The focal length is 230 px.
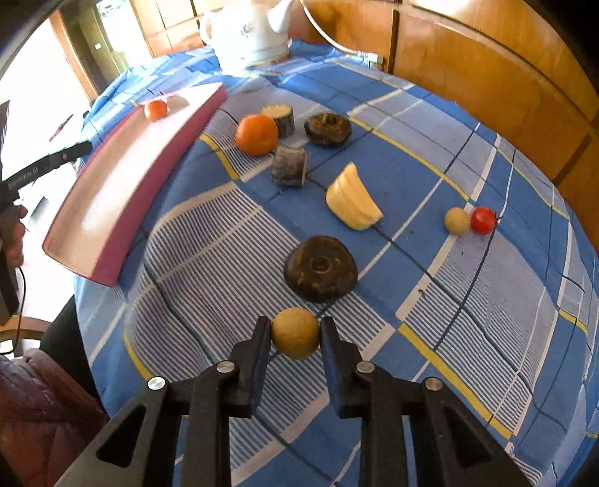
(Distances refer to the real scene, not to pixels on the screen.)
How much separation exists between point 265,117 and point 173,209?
0.119 meters

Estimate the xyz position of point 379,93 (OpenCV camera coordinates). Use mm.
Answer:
(125, -248, 256)

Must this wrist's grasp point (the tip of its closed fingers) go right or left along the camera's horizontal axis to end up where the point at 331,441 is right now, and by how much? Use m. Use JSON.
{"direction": "right", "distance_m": 0.020}

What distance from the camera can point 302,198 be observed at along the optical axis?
7.34 inches

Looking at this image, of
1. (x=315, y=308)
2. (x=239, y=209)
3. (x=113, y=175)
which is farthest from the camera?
(x=113, y=175)

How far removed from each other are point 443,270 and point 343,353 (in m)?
0.122

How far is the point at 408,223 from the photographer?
0.172 meters

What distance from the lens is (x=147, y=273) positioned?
0.135 metres

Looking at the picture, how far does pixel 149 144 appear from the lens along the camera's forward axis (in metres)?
0.242

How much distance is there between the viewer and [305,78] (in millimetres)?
272

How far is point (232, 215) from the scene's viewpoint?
183 millimetres

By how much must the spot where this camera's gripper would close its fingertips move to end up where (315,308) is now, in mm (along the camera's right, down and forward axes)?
(12, -5, 21)

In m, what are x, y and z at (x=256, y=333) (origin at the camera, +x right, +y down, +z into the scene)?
(-0.018, 0.033, 0.102)

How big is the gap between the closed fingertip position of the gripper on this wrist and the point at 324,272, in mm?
35

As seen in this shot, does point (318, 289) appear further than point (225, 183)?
No

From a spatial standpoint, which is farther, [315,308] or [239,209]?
[239,209]

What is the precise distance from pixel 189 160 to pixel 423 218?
8.44 inches

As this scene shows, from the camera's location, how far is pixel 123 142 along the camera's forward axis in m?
0.264

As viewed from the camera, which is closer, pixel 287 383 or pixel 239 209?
pixel 287 383

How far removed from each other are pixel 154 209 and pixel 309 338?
0.188 metres

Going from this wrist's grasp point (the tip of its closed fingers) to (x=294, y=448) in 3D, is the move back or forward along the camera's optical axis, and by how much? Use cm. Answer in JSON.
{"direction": "back", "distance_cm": 3.8}

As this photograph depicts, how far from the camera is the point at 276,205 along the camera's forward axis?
0.184m

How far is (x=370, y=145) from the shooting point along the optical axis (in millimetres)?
210

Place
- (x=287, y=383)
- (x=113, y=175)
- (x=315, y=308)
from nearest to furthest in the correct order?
(x=287, y=383) < (x=315, y=308) < (x=113, y=175)

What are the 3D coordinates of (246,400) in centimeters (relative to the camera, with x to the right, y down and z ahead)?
(-1.6, 4.6, 6.5)

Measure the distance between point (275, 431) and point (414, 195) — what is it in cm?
20.9

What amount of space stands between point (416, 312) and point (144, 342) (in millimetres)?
185
